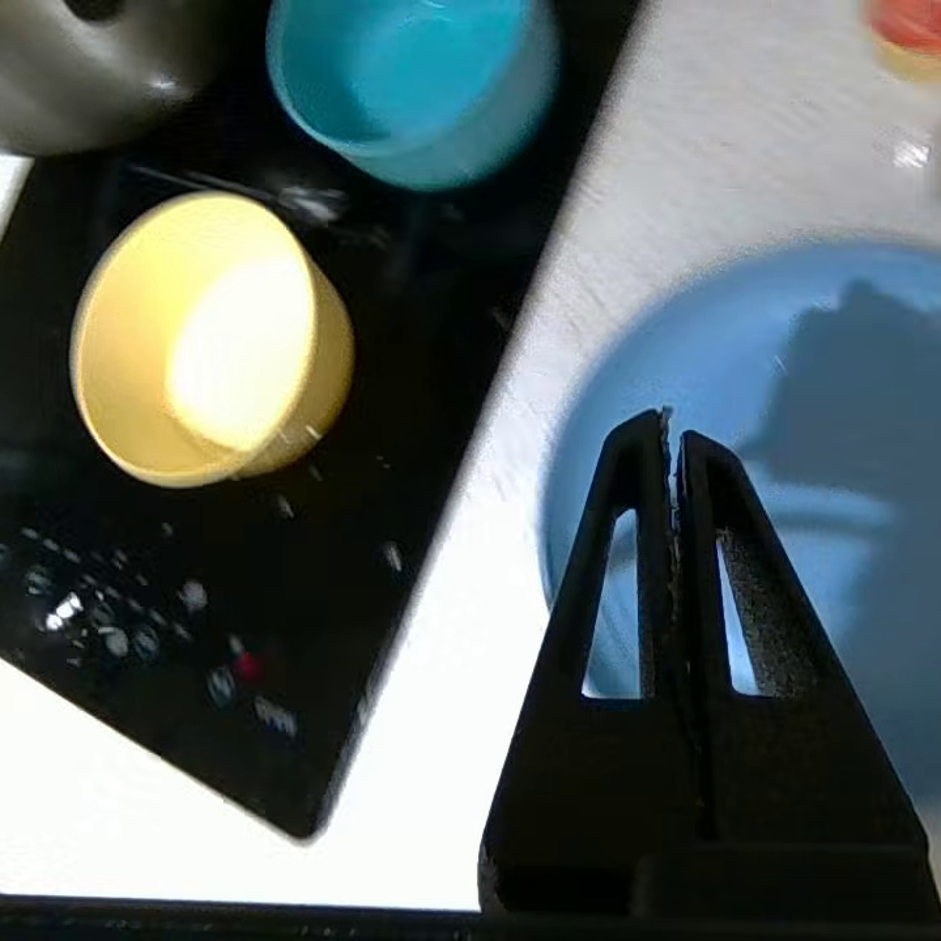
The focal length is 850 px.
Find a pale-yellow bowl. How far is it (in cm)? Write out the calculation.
Position in the image: (207, 340)
Edge pixels: (119, 236), (289, 463)
Size in pixels = √((289 − 119)² + (463 − 236)²) = 284 px
Physical size ≈ 12.1 cm
Distance from the camera = focal length × physical size / size in pixels = 850 × 12.1 / 284 = 36.2 cm
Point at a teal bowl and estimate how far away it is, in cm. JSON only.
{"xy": [417, 79], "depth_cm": 37.4}
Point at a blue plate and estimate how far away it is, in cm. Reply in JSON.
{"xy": [920, 523], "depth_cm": 29.8}
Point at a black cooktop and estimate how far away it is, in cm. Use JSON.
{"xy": [175, 616], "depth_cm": 38.0}
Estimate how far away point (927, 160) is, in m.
0.318
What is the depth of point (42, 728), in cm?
39.4
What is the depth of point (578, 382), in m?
0.340
